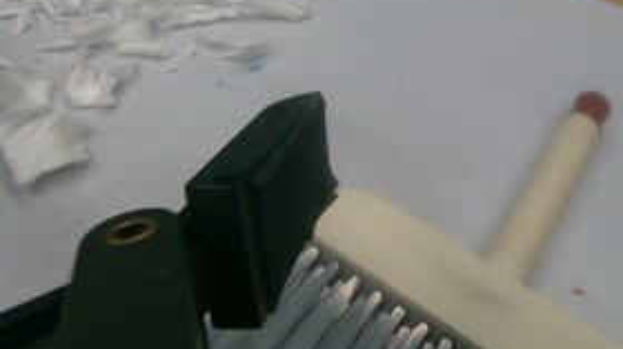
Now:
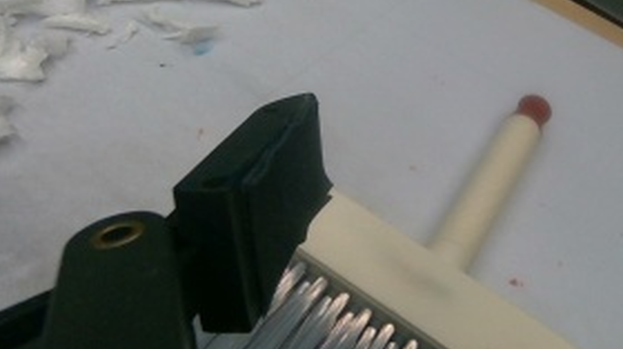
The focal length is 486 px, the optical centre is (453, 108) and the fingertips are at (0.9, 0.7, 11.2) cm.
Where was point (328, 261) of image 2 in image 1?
[379, 274]
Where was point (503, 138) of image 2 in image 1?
[560, 139]
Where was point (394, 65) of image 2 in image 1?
[444, 69]
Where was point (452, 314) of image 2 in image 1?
[511, 329]
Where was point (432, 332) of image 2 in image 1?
[490, 347]
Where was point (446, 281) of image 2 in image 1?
[503, 293]
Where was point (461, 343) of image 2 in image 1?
out of view
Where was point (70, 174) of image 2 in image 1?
[139, 194]
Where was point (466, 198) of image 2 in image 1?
[522, 204]
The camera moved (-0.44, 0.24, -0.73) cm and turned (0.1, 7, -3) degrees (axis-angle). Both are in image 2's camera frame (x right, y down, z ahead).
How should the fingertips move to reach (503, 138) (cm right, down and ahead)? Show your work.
Same point in image 1: (560, 139)
Lens distortion: small
With the camera's turn undone = (560, 139) rotated by (-0.1, -7, 3) degrees = (497, 143)
Disparity in x = 497 - 503 = -6 px, too small to triangulate
Depth: about 28.2 cm
Right of the camera = (x - centre x) * depth / focal length = (503 - 453) * 28.2 / 486 = 2.9 cm
Down from the camera = (y - centre y) * depth / focal length = (138 - 108) * 28.2 / 486 = 1.7 cm
From the fingertips = (right, down, depth) - fingertips = (2.9, 1.7, 28.2) - (0.9, 0.7, 11.2) = (2.0, 1.0, 17.0) cm
Between the fingers? no
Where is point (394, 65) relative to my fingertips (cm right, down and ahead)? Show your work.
Same point in image 1: (444, 69)
Lens distortion: small
With the camera's turn undone = (444, 69) rotated by (-0.1, -7, 3) degrees = (386, 67)
Disparity in x = 386 - 394 = -8 px, too small to triangulate
Depth: about 31.0 cm
Right of the camera = (x - centre x) * depth / focal length = (394 - 453) * 31.0 / 486 = -3.8 cm
Down from the camera = (y - centre y) * depth / focal length = (65 - 108) * 31.0 / 486 = -2.7 cm
From the fingertips = (right, down, depth) - fingertips = (-3.8, -2.7, 31.0) - (0.9, 0.7, 11.2) = (-4.7, -3.4, 19.8) cm
Between the fingers? no
